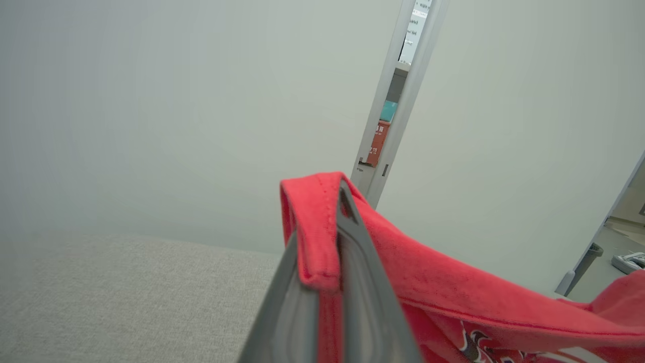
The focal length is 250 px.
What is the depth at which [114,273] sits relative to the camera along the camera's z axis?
27.9 centimetres

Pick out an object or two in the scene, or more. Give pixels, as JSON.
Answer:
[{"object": "red fabric", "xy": [318, 237]}]

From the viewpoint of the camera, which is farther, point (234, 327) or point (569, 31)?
point (569, 31)

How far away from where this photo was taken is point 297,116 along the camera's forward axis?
1.900ft

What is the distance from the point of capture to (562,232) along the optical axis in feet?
2.699

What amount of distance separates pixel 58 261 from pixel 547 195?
1146 mm

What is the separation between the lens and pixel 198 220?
63.8 centimetres

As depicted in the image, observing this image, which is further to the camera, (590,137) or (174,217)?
(590,137)

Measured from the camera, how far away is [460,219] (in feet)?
2.460

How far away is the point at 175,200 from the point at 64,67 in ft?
1.184

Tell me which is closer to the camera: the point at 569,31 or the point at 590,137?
the point at 569,31

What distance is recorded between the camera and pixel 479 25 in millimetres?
571

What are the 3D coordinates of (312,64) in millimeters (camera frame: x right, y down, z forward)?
(-21, -241, 545)

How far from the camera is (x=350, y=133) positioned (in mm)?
612

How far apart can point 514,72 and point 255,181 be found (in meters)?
0.721

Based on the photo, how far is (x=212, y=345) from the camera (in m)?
0.232

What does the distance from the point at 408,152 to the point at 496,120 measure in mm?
256

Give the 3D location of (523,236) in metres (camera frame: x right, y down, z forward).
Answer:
(0.679, 0.216, 0.807)
